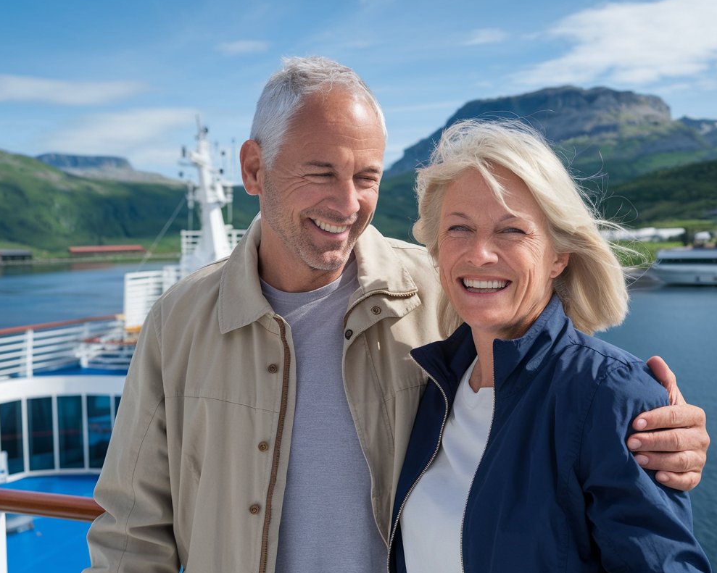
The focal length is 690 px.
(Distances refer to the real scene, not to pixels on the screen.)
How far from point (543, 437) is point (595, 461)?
0.09m

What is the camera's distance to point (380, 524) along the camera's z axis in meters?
1.36

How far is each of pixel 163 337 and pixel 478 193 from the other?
0.73m

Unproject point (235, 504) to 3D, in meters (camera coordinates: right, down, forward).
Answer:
(-0.25, 0.44, 1.37)

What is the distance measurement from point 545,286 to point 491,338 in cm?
14

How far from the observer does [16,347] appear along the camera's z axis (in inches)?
385

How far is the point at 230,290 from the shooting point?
148cm

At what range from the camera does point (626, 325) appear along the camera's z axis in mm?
36881

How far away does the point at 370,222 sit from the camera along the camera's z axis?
1.53 m

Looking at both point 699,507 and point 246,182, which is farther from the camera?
point 699,507

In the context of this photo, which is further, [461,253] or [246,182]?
[246,182]

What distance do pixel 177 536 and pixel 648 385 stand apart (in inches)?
40.3

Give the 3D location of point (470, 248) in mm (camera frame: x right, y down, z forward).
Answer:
(203, -69, 1250)

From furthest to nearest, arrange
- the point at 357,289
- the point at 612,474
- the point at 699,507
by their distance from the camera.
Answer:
1. the point at 699,507
2. the point at 357,289
3. the point at 612,474

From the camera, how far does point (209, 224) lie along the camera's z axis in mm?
15757

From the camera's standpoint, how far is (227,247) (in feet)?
53.9

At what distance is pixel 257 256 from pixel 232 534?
0.60 m

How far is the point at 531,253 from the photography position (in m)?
1.23

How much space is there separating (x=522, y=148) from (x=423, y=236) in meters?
0.34

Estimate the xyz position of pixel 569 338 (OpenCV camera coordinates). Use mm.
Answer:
(355, 88, 1156)

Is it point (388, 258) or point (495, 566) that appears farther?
point (388, 258)

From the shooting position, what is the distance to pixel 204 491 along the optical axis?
55.2 inches

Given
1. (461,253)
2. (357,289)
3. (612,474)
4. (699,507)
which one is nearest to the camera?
(612,474)
